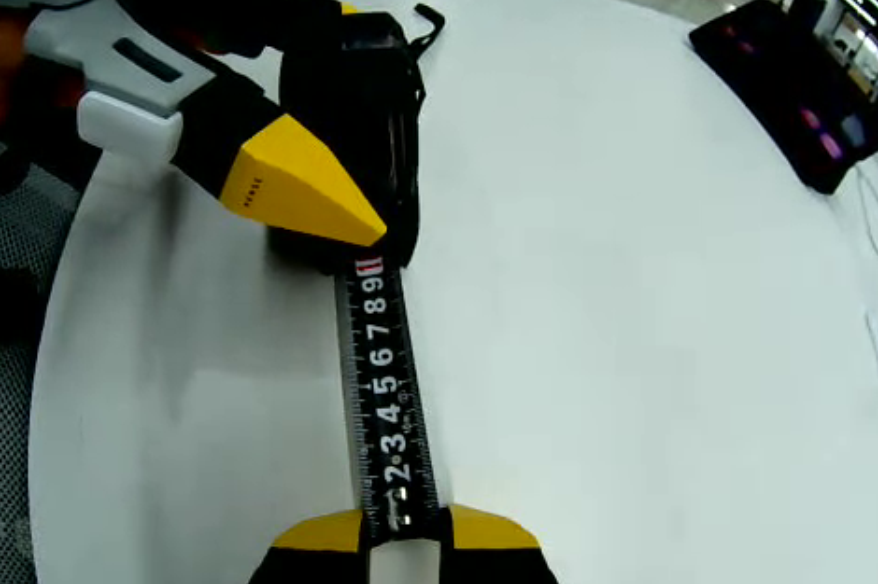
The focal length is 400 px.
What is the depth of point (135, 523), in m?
0.12
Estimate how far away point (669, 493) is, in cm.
12.4
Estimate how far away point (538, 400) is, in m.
0.14
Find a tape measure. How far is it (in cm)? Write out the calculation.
Location: (387, 426)
Edge pixels: (345, 405), (419, 392)
Span in the image = sqrt((419 - 345)**2 + (405 - 392)**2) = 75 px
Real span ~ 2.4 cm
Distance from the camera = focal length * real span / span in the image = 400 * 2.4 / 75 = 12.8 cm
